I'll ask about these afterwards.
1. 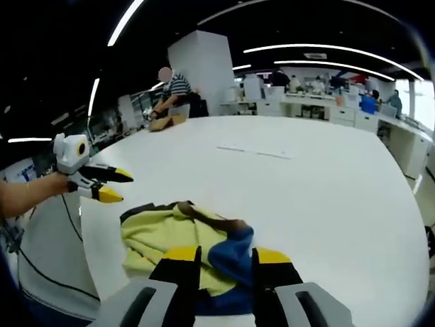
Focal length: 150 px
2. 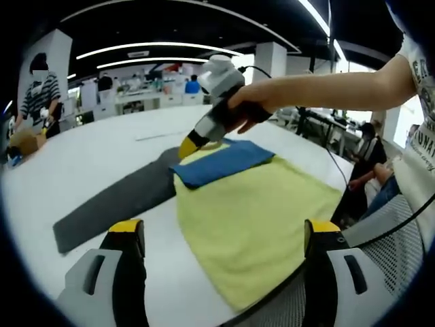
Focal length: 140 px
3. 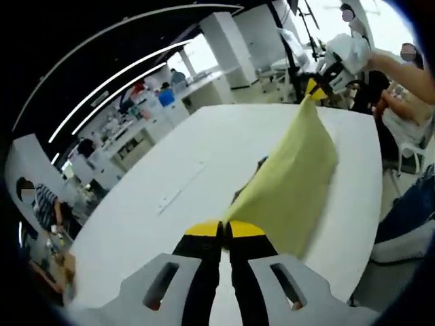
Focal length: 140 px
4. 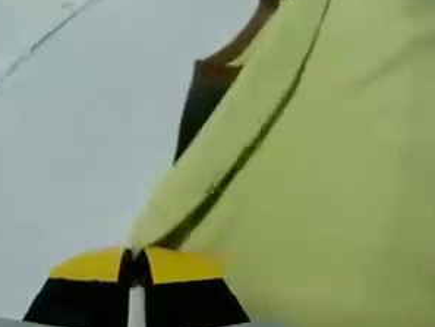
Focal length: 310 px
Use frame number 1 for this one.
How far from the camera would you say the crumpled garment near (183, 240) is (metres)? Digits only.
0.200
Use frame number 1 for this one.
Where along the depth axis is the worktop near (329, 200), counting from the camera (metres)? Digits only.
0.237
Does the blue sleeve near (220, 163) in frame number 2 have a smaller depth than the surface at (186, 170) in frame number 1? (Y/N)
Y
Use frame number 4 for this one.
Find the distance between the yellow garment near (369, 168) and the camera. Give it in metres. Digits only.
0.146
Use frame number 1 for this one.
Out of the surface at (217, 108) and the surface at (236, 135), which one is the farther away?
surface at (217, 108)
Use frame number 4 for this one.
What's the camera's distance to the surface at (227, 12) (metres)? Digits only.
0.244
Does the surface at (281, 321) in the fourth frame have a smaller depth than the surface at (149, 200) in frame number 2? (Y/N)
Y
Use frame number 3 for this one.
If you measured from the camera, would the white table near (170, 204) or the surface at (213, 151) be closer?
white table near (170, 204)
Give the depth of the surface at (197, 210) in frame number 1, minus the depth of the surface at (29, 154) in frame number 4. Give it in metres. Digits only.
0.054
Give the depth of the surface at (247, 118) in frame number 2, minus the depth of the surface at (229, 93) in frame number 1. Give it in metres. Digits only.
-2.319
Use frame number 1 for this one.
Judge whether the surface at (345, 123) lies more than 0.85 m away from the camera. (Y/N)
Y
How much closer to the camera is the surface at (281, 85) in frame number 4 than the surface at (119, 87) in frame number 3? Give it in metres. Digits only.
4.168
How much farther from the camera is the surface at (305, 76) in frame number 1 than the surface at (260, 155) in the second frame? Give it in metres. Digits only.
4.128
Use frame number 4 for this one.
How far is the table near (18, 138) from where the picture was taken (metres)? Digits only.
0.196
